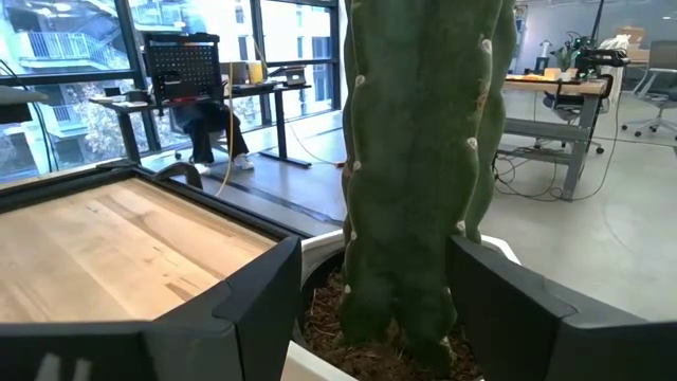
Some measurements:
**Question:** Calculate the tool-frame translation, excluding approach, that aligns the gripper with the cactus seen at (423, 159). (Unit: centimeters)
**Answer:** 2.1 cm right, 2.1 cm up.

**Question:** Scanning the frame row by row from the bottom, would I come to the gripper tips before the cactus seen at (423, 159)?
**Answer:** Yes.

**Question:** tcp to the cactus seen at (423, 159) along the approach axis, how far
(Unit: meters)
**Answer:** ~0.033 m.

